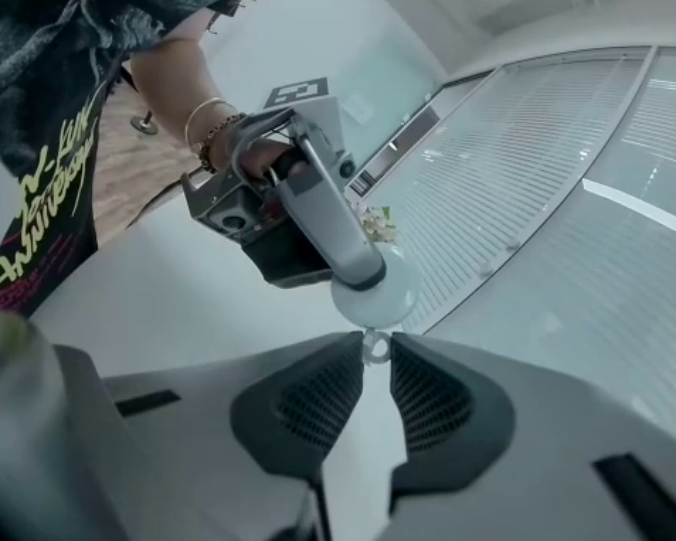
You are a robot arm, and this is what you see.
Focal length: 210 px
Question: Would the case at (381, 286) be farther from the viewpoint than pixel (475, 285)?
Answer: nope

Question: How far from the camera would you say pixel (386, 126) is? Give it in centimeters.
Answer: about 185.5 centimeters

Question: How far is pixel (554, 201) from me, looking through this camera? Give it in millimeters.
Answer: about 356 millimeters

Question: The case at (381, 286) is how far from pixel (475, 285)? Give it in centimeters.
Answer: about 47.5 centimeters

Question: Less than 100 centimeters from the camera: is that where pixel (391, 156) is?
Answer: nope

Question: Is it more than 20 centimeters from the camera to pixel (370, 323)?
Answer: nope

